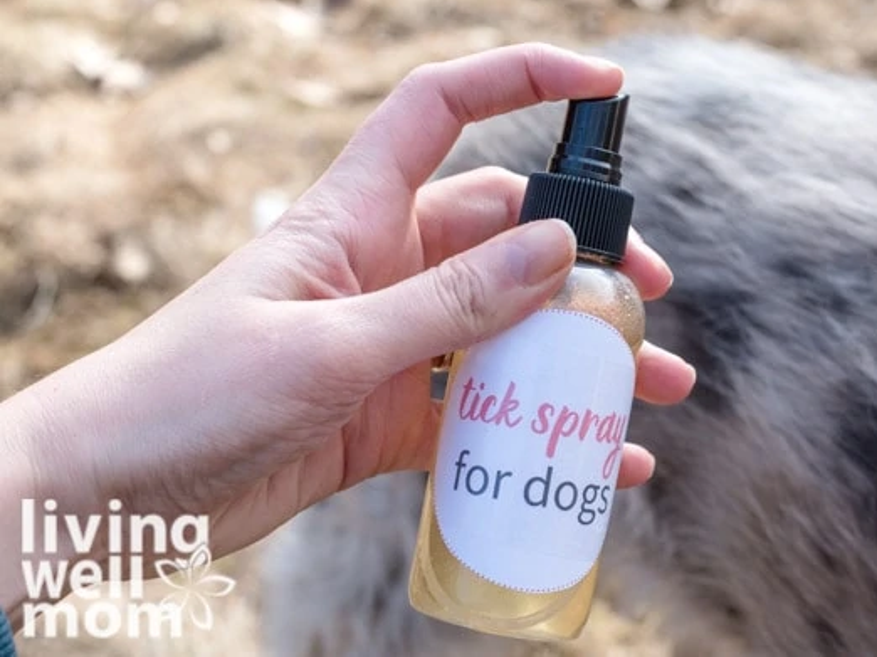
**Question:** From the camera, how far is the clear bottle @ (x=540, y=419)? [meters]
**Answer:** 0.457

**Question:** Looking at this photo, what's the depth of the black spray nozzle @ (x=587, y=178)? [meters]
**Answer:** 0.477

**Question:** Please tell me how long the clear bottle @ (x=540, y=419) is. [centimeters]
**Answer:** 13.3

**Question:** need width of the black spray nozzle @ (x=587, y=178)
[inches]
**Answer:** 1.0

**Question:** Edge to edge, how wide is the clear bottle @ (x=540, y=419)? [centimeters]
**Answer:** 4.3

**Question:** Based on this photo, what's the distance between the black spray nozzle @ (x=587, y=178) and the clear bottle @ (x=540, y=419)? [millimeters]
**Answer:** 63

